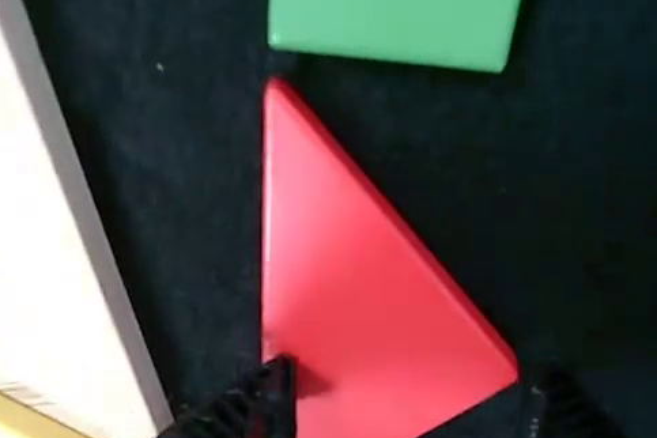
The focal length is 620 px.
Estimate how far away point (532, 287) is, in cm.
11.7
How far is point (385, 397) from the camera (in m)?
0.128
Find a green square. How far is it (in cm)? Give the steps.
Location: (397, 18)
Edge pixels: (268, 25), (514, 25)
Size in pixels = 514 - 268 = 246 px
Physical size: about 3.5 cm
Distance = focal length * physical size / size in pixels = 620 * 3.5 / 246 = 8.8 cm
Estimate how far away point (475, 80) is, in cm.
10.0
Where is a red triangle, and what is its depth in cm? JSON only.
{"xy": [367, 331], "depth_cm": 12.1}
